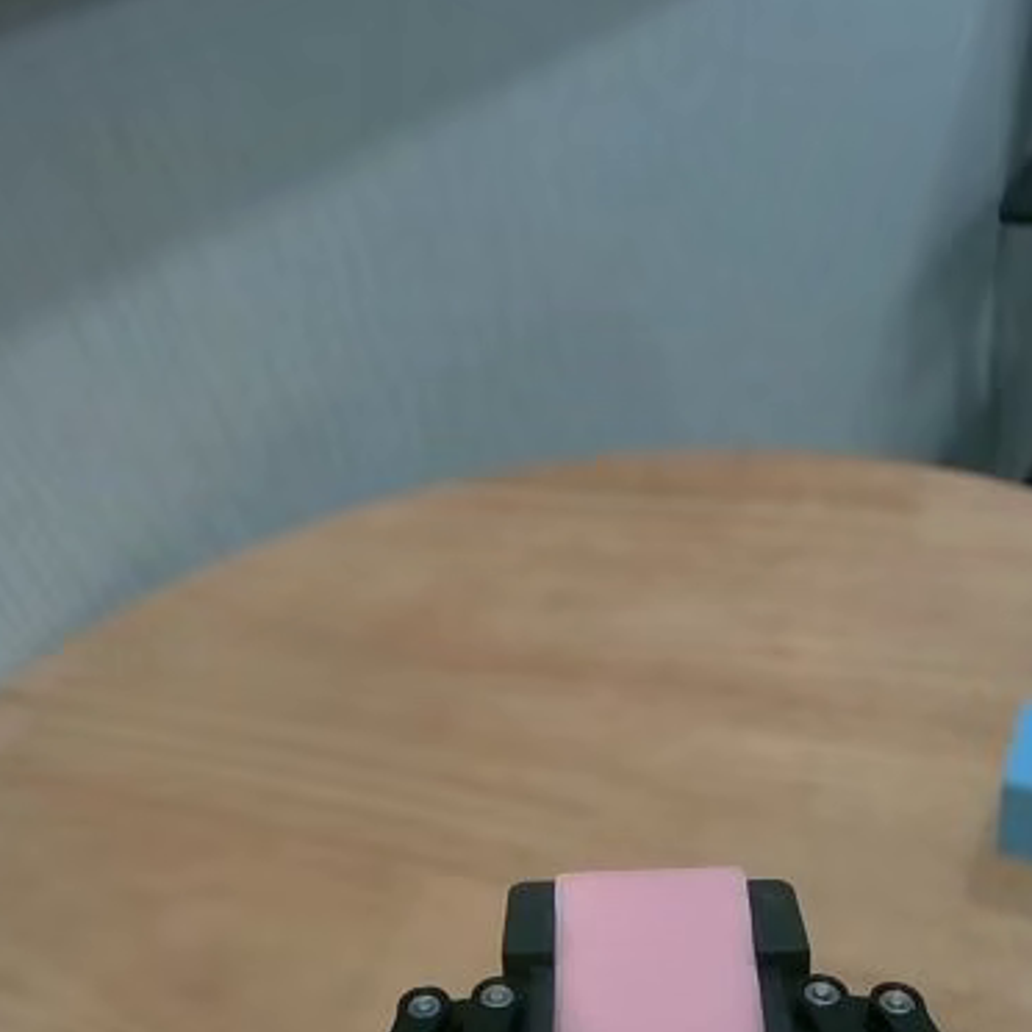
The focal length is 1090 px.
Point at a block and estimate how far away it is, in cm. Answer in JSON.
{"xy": [656, 958], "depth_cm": 15.7}
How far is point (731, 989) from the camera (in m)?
0.15
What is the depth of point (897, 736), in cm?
33.5
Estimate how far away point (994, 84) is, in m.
1.10
